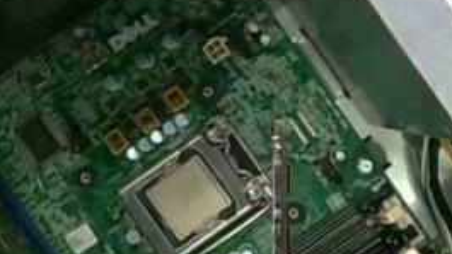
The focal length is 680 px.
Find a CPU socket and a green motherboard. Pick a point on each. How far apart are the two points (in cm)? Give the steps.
CPU socket: at (193, 198), depth ≈ 33.7 cm
Green motherboard: at (57, 224), depth ≈ 34.2 cm
Gap across the image ≈ 7.1 cm
Depth gap = 34.2 - 33.7 = 0.5 cm
Straight-line distance = √(gap across the image² + depth gap²) = √(7.1² + 0.5²) = 7.1 cm
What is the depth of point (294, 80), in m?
0.345
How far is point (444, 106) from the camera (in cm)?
20.3
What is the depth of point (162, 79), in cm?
34.3
